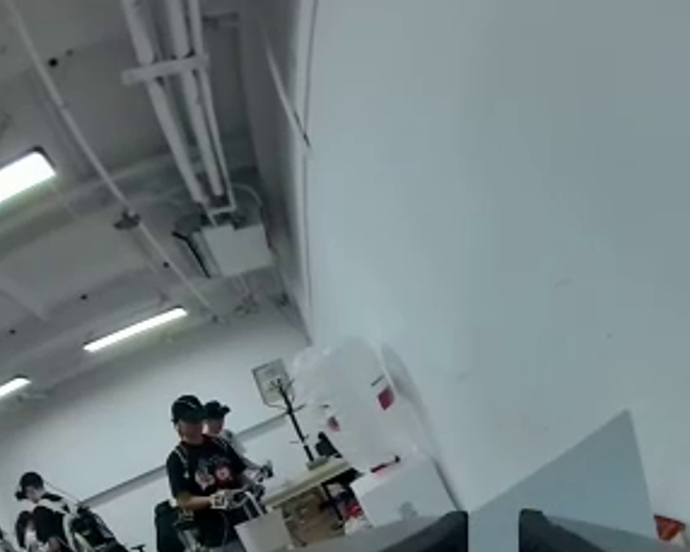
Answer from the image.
Depth reading at point (276,119)?
2.40 m.
Let me know the depth of point (355,350).
1.21 m.
Estimate, in the real 3D scene, the distance from point (628,403) to point (355,350).
0.97 m.
